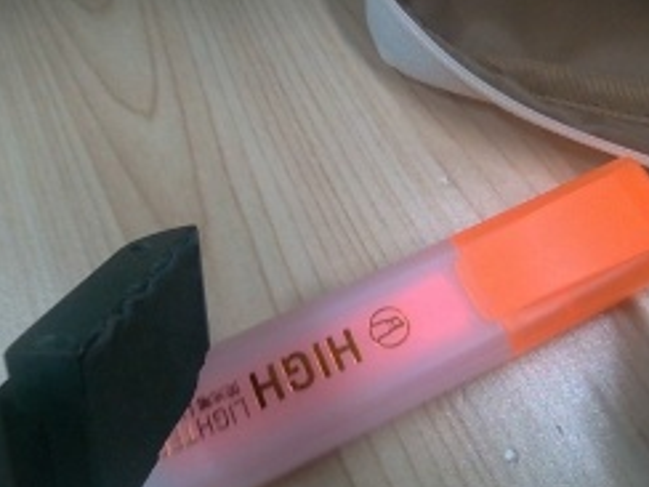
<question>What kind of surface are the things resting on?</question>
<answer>They are resting on a light surface with a wood-grain pattern.</answer>
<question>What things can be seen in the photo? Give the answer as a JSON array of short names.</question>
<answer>["highlighter", "dark gripper finger", "pouch with light-coloured edging", "wood-grain surface"]</answer>
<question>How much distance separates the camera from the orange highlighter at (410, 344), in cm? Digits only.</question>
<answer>9.6</answer>
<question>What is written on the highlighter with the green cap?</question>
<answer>The highlighter's cap is orange, not green, and its barrel reads "HIGH LIGHTER", though the end of the second word is partly hidden.</answer>
